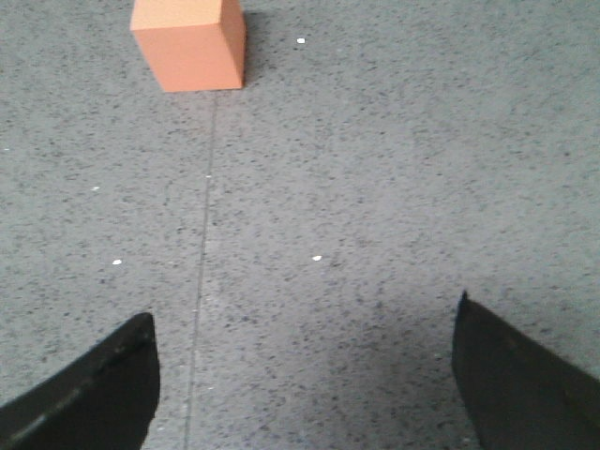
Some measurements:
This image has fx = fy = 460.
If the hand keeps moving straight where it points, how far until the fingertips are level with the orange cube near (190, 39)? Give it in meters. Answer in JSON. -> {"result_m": 0.23}
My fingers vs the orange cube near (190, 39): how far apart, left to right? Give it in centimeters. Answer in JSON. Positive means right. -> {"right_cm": -7}
